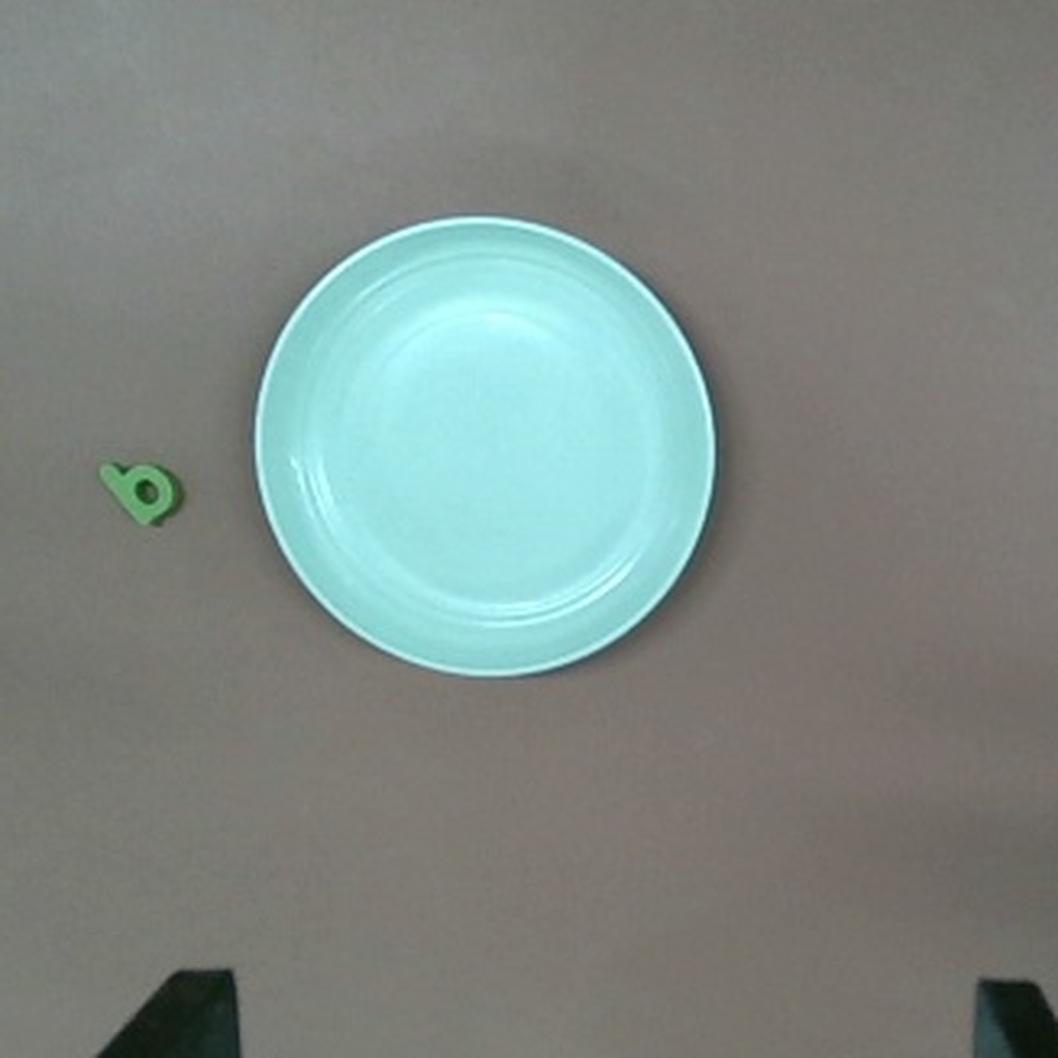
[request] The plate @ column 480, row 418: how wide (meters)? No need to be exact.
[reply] approximately 0.20 m
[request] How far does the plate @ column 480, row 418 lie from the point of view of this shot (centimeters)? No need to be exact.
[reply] approximately 56 cm
